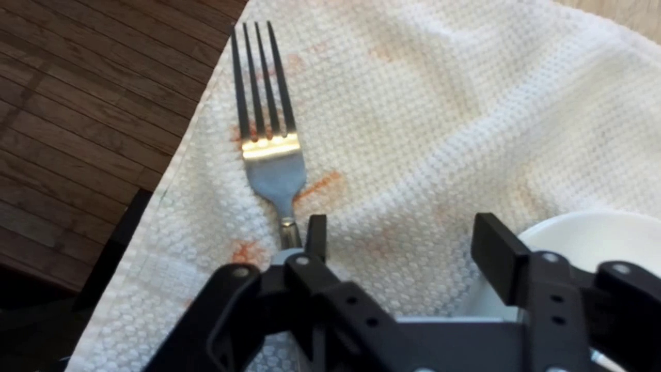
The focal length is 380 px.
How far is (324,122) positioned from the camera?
0.605ft

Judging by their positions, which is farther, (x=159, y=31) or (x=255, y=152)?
(x=159, y=31)

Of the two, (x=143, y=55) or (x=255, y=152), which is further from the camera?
(x=143, y=55)

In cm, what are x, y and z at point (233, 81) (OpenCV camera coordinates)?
(-4.7, -5.1, 18.0)

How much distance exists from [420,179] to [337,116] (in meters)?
0.051

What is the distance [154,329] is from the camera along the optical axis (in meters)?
0.159

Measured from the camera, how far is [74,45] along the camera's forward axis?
1090 mm

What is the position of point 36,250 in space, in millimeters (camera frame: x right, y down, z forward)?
(-773, 161, 990)

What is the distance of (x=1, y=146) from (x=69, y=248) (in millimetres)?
332

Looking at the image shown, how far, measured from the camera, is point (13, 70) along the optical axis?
105.1cm

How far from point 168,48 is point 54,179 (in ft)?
1.601

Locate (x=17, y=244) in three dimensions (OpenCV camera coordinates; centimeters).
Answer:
(-82.0, 14.4, 98.4)

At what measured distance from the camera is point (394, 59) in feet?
0.639

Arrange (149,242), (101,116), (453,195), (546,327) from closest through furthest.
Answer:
(546,327) → (149,242) → (453,195) → (101,116)

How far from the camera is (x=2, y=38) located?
1.057 m

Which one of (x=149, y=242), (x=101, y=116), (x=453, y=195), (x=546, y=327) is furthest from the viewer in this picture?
(x=101, y=116)

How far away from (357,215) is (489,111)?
0.293ft

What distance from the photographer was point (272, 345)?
0.531 feet

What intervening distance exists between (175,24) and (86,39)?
251 millimetres

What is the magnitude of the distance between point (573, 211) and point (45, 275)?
3.915 feet

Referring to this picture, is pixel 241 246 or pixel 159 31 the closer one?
pixel 241 246

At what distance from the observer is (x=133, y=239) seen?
0.547 ft

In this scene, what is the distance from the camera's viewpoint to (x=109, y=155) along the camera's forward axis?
1061 millimetres
